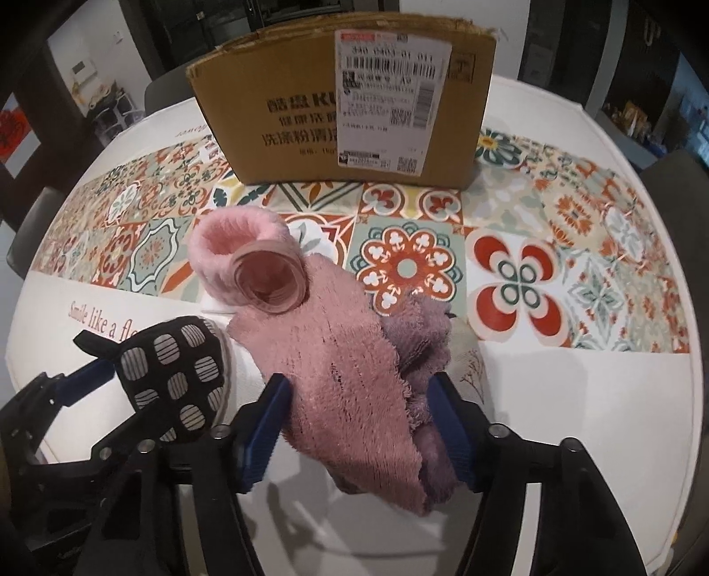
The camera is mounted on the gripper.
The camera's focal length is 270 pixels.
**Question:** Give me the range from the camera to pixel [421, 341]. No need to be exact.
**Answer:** 12 centimeters

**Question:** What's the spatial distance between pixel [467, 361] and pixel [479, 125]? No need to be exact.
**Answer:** 17 centimeters

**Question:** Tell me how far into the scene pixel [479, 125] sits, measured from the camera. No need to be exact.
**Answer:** 16 centimeters

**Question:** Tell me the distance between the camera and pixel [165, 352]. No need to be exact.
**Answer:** 13 centimeters

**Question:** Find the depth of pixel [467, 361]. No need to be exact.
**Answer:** 13 centimeters

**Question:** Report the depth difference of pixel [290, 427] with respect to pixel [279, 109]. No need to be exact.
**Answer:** -6 centimeters

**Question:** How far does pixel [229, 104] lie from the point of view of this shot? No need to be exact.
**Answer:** 16 centimeters

